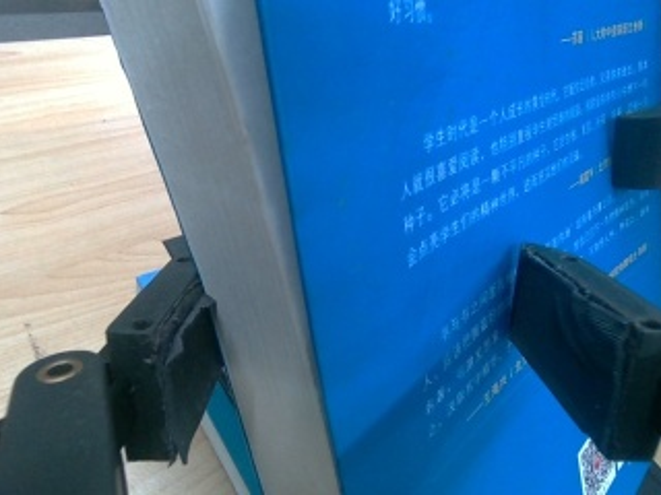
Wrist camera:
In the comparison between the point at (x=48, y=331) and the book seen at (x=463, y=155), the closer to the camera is the book seen at (x=463, y=155).
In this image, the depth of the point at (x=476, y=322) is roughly 9.1 centimetres.
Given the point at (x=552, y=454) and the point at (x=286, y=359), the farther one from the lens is the point at (x=552, y=454).
